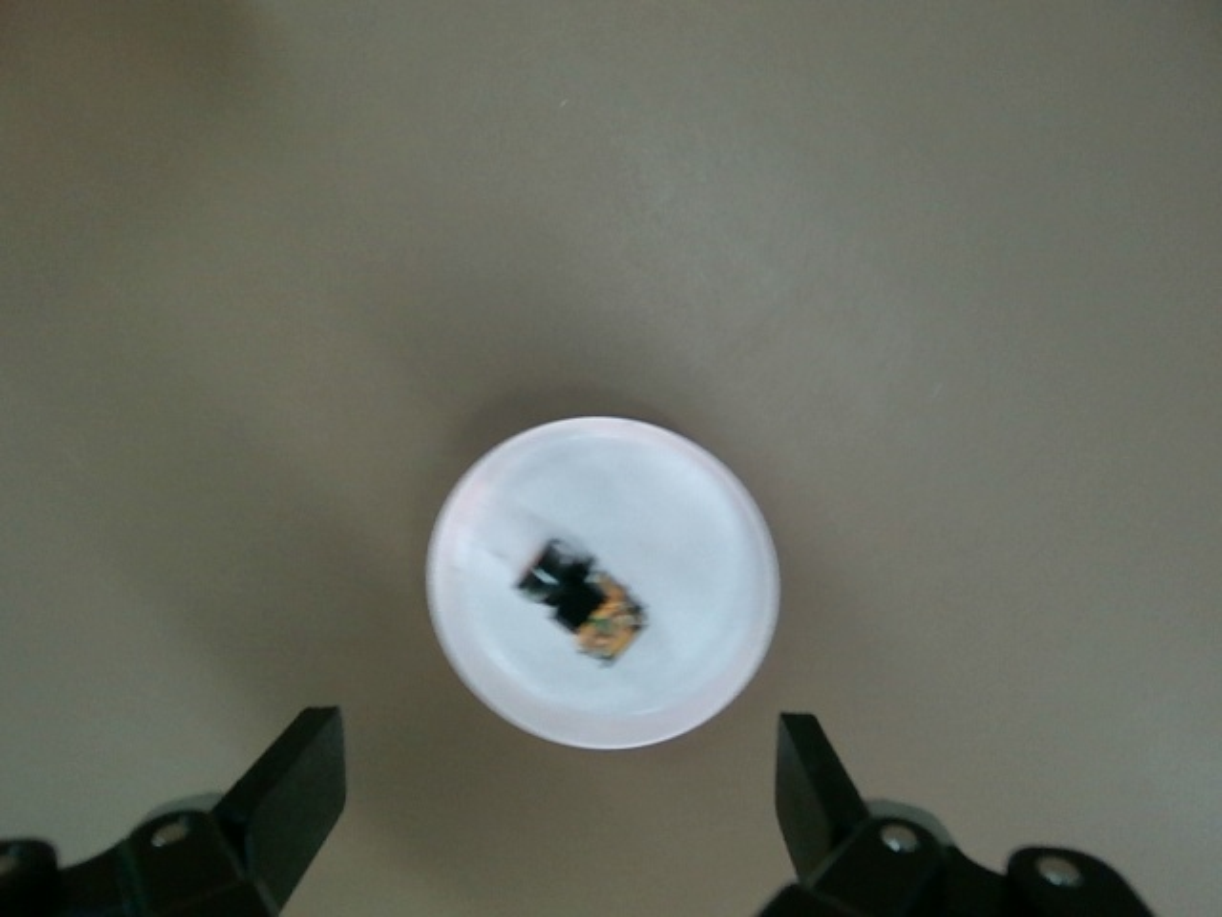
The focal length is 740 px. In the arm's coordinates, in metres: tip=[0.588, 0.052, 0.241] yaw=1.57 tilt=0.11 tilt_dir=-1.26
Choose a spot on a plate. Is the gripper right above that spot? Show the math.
Plate: at (625, 491)
Spot straight below the gripper: (636, 507)
Gap right in the picture ≈ -0.005 m
Gap up in the picture ≈ 0.008 m
Picture right, in the arm's axes = (cos(yaw), sin(yaw)) = (cos(1.57), sin(1.57)) = (0.001, 1.000)
Picture up, in the arm's axes = (-sin(yaw), cos(yaw)) = (-1.000, 0.001)
Move = gap right × picture right + gap up × picture up = -0.005 × (0.001, 1.000) + 0.008 × (-1.000, 0.001) = (-0.008, -0.005) m
New position = tip + move = (0.588, 0.052) + (-0.008, -0.005) = (0.580, 0.047) m
Distance to move = √((-0.008)² + (-0.005)²) = 0.009 m
Lined up (within 0.02 m)? 0.009 < 0.02, so yes
